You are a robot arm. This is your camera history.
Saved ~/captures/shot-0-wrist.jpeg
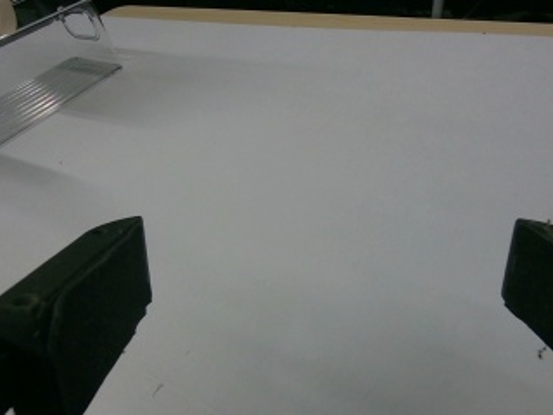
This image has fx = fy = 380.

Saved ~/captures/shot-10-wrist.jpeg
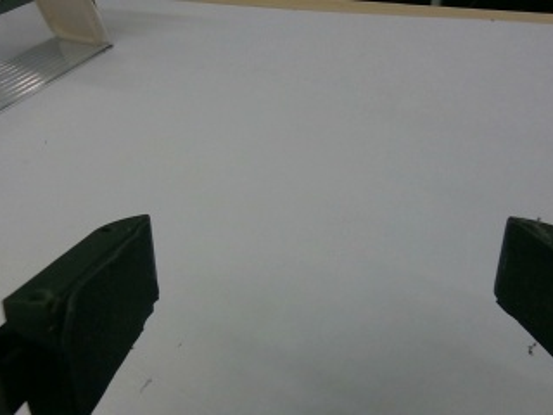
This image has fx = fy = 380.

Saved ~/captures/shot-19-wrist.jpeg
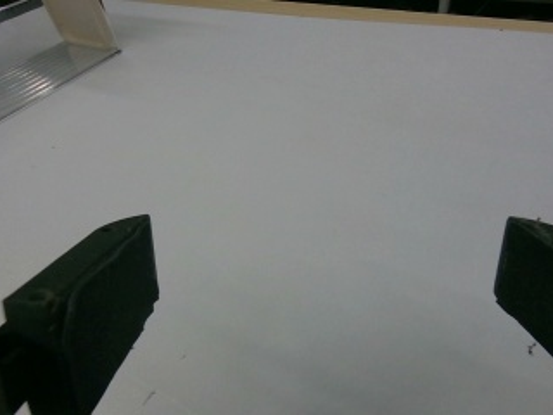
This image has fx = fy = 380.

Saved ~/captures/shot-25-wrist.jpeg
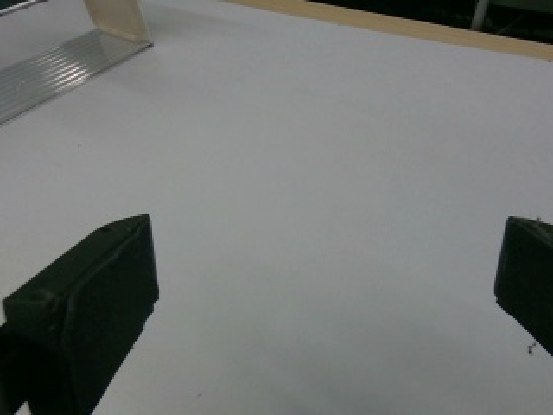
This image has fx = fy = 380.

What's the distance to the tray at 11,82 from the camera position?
0.358m
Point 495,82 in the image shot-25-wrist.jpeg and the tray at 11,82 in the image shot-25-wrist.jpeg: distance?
0.429m
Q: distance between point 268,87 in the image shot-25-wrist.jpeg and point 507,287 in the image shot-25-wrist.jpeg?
0.268m
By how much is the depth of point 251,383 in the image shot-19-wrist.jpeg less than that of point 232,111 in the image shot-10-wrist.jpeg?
0.132m
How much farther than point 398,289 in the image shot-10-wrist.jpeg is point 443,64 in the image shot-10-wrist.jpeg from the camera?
0.125m
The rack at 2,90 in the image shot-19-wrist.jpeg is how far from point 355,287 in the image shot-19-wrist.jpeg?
0.381m
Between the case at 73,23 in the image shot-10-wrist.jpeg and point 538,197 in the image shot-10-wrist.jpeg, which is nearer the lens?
Point 538,197 in the image shot-10-wrist.jpeg
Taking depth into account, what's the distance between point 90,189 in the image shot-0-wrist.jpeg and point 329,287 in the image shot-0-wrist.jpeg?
0.190m
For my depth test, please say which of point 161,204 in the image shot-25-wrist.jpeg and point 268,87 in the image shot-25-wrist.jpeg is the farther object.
Point 268,87 in the image shot-25-wrist.jpeg
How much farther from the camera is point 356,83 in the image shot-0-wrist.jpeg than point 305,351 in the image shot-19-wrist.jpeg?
0.161m
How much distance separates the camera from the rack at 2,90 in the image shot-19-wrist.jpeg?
0.363m
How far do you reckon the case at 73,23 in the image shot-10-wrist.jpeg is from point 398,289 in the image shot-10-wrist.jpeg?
0.429m
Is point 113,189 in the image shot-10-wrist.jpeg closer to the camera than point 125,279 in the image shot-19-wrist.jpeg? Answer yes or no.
No
